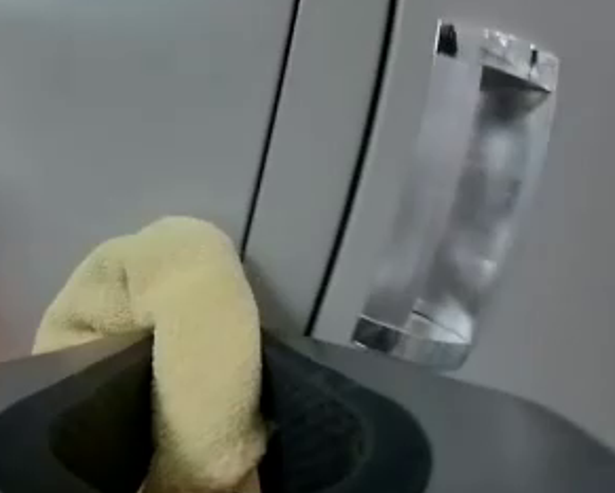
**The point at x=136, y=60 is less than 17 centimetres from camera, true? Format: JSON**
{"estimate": true}

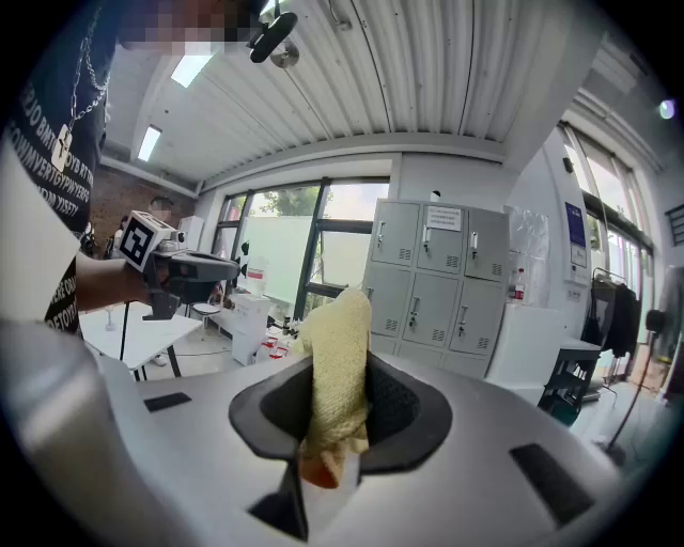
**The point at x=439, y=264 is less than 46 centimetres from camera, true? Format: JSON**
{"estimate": false}

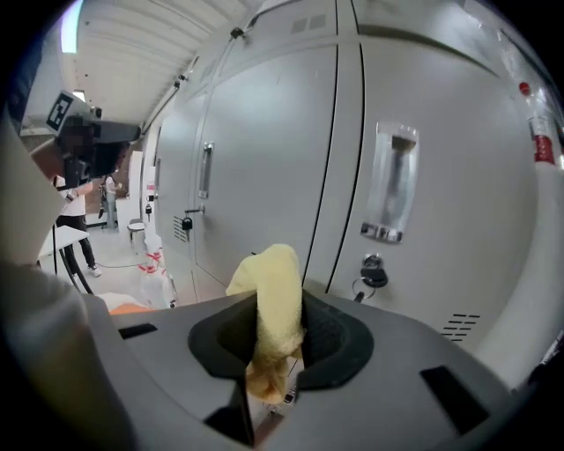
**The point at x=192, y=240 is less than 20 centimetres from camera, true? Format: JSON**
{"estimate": false}

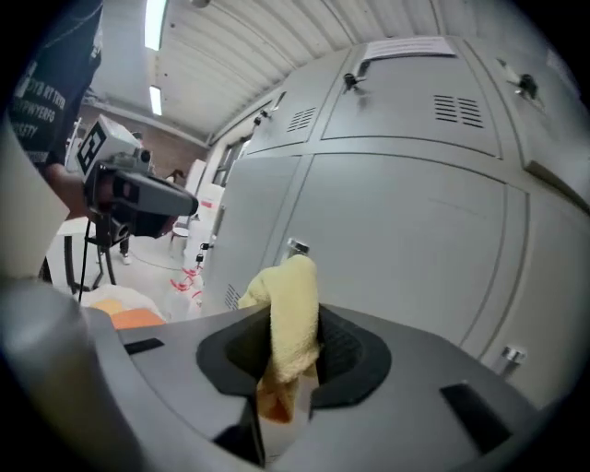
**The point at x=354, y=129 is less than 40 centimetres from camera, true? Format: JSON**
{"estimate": true}

